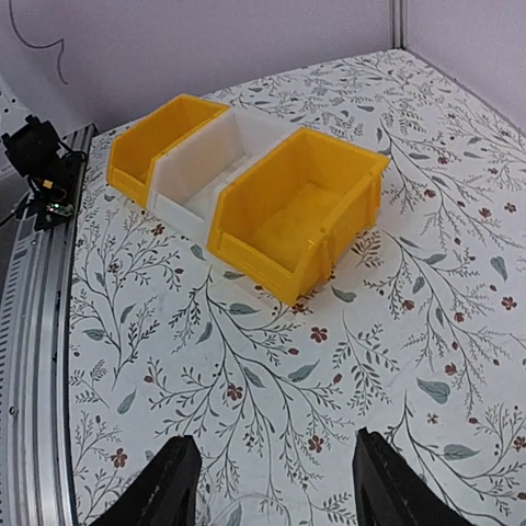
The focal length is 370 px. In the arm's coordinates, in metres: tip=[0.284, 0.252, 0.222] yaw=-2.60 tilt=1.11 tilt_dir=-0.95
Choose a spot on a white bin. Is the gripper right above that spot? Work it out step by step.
White bin: pixel (191, 175)
Spot straight below the gripper: (316, 487)
Error right in the image ≈ -0.132 m
Error up in the image ≈ 0.369 m
Image right, in the arm's axes = (cos(yaw), sin(yaw)) = (cos(-2.60), sin(-2.60)) = (-0.857, -0.516)
Image up, in the arm's axes = (-sin(yaw), cos(yaw)) = (0.516, -0.857)
Move = error right × image right + error up × image up = -0.132 × (-0.857, -0.516) + 0.369 × (0.516, -0.857) = (0.304, -0.248) m
New position = tip + move = (0.284, 0.252) + (0.304, -0.248) = (0.588, 0.004) m
Distance to move = √(0.304² + (-0.248)²) = 0.392 m
Lined up (within 0.02 m)? 0.392 ≥ 0.02, so no
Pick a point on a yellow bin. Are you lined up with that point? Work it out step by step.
Yellow bin: pixel (287, 218)
Spot straight below the gripper: (316, 487)
Error right in the image ≈ -0.011 m
Error up in the image ≈ 0.295 m
Image right, in the arm's axes = (cos(yaw), sin(yaw)) = (cos(-2.60), sin(-2.60)) = (-0.857, -0.516)
Image up, in the arm's axes = (-sin(yaw), cos(yaw)) = (0.516, -0.857)
Move = error right × image right + error up × image up = -0.011 × (-0.857, -0.516) + 0.295 × (0.516, -0.857) = (0.162, -0.247) m
New position = tip + move = (0.284, 0.252) + (0.162, -0.247) = (0.446, 0.005) m
Distance to move = √(0.162² + (-0.247)²) = 0.295 m
Lined up (within 0.02 m)? 0.295 ≥ 0.02, so no
